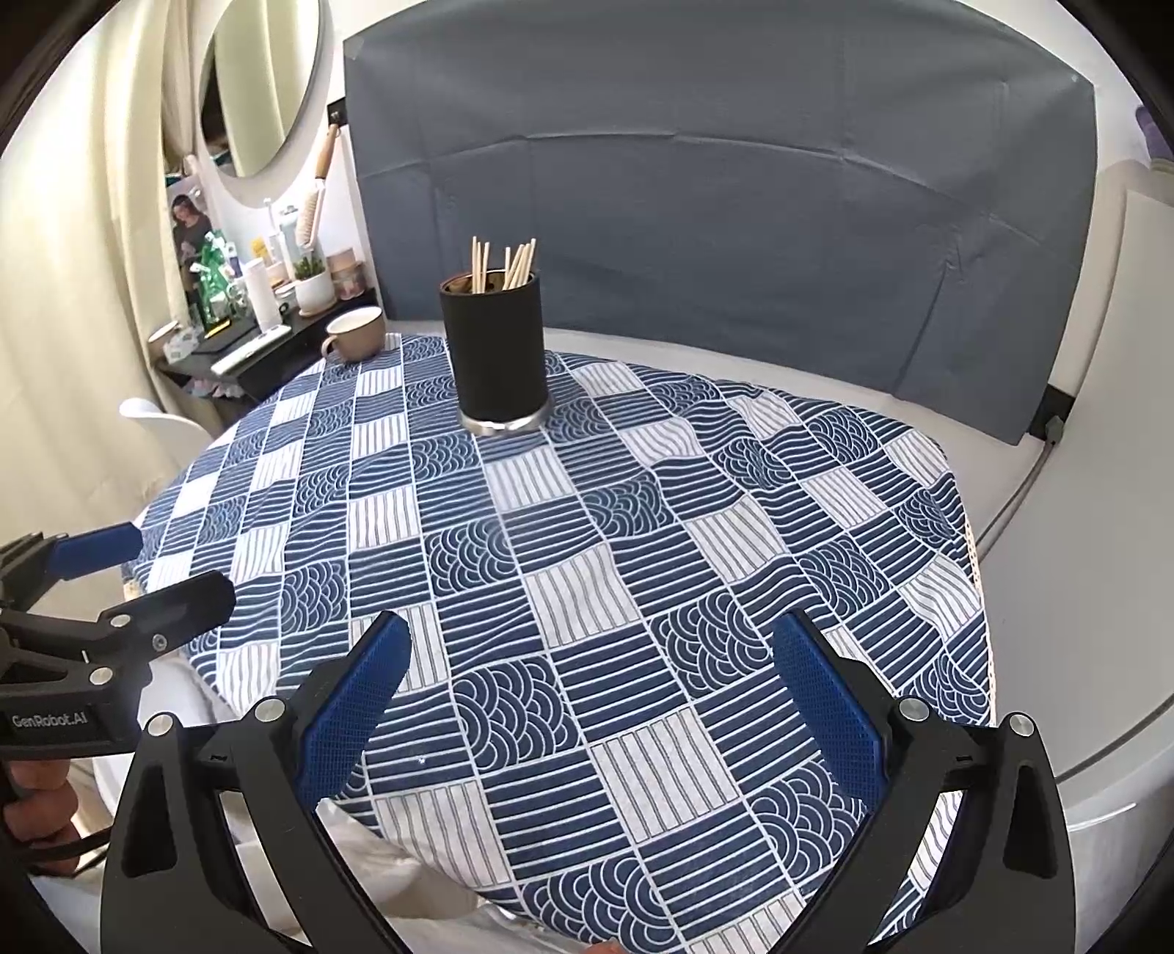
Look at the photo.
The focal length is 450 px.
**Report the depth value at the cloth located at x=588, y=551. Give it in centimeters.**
Approximately 36.7 cm

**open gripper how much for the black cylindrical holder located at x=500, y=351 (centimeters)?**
Approximately 10.1 cm

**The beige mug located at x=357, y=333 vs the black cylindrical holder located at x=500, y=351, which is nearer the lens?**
The black cylindrical holder

